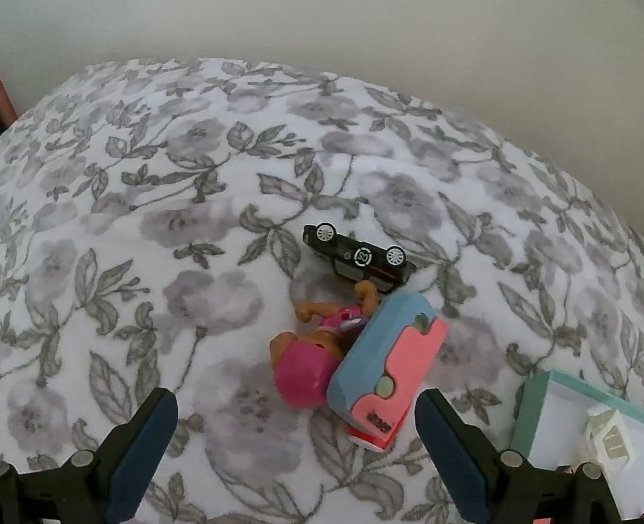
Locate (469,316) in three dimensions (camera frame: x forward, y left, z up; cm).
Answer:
(20.2, -10.1, -3.4)

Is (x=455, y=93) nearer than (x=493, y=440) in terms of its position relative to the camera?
No

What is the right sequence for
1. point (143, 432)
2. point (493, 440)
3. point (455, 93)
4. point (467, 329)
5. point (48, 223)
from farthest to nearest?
point (455, 93) → point (48, 223) → point (467, 329) → point (493, 440) → point (143, 432)

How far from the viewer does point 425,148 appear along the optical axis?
11.66 inches

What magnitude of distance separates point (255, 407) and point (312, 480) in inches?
2.08

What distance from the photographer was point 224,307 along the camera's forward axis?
197 millimetres

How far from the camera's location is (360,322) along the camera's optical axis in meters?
0.158

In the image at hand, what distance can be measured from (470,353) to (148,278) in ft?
0.741

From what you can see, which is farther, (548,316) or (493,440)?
(548,316)

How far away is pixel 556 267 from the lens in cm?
22.7

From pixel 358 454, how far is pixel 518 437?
0.102 meters

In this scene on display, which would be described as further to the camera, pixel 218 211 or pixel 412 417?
pixel 218 211

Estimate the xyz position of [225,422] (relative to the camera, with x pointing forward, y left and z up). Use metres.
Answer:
(0.159, 0.053, -0.089)

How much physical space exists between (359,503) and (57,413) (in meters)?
0.204

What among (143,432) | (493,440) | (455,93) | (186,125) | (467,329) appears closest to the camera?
(143,432)

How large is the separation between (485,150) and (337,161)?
173mm

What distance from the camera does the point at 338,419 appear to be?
16.5 centimetres

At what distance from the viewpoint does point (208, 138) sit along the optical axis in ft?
0.955

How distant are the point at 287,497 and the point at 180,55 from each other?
24.19 inches

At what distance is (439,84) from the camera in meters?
0.353

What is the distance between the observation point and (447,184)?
27.0cm

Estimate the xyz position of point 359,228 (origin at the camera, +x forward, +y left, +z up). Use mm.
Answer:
(234, -27, 25)

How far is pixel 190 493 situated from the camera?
134 millimetres
